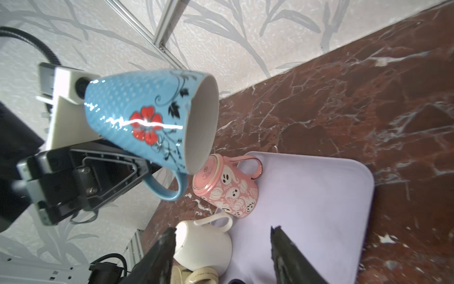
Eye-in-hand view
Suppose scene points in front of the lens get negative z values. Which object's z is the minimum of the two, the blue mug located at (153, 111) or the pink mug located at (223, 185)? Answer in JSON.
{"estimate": "the pink mug"}
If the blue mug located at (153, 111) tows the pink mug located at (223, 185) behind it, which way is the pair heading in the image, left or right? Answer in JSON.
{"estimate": "left"}
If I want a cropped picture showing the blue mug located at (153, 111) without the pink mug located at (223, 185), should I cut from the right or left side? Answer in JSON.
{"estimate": "right"}
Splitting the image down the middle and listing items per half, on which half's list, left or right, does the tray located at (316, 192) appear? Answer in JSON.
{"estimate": "right"}
